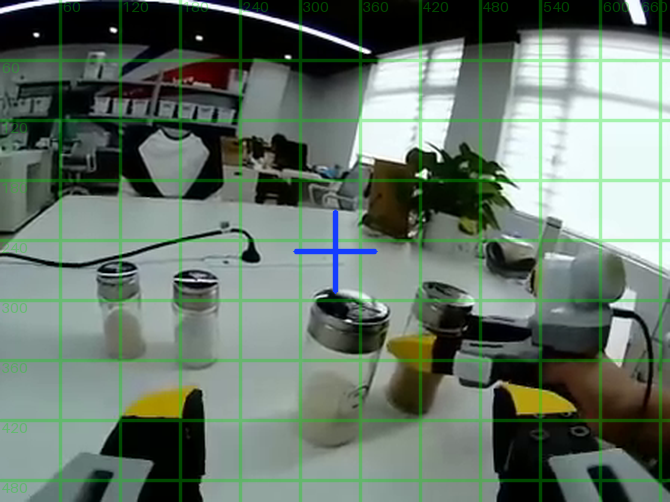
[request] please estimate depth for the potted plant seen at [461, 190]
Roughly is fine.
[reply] 88 centimeters
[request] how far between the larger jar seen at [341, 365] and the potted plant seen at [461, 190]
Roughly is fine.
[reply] 83 centimeters
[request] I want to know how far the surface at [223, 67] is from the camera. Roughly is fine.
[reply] 431 centimeters
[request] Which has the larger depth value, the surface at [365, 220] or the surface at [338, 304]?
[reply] the surface at [365, 220]
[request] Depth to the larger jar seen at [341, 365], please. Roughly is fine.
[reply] 19 centimeters
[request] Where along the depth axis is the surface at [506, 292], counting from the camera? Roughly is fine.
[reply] 70 centimeters
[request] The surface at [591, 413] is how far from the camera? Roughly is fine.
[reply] 14 centimeters
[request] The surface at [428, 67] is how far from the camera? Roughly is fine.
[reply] 309 centimeters
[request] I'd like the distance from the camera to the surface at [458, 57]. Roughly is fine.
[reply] 270 centimeters
